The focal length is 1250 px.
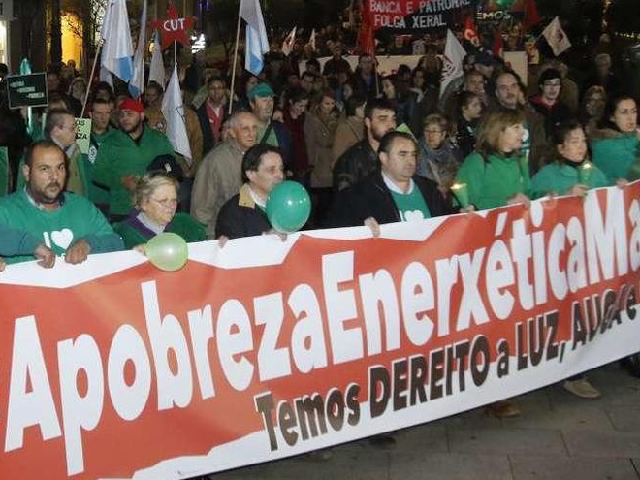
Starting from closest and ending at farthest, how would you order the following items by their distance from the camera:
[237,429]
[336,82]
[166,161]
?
[237,429]
[166,161]
[336,82]

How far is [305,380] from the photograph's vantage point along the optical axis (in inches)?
231

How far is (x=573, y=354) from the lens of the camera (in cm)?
715

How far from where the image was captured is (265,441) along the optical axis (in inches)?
225

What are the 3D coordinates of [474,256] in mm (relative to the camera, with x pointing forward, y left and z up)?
(6598, -814, -87)

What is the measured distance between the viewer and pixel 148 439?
5.32 meters

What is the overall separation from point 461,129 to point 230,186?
2725mm

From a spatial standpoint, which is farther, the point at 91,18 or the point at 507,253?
the point at 91,18

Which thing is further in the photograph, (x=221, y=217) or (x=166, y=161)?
(x=166, y=161)

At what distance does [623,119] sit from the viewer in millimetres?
8400

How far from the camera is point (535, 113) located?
36.8 ft

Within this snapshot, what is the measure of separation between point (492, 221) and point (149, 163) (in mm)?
3650

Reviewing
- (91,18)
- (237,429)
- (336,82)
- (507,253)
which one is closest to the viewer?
(237,429)

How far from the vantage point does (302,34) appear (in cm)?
3637

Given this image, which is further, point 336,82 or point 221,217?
point 336,82

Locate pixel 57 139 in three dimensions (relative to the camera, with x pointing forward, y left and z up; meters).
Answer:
(8.58, 1.80, 0.69)

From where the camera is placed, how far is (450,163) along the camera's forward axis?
8.56m

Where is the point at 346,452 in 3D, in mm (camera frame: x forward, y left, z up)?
(6512, -139, -1104)

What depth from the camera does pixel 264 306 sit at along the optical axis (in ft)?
18.7

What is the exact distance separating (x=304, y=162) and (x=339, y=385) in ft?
23.1

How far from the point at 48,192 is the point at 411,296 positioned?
188 cm

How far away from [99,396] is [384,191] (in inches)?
85.8

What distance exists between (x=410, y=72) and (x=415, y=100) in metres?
2.86
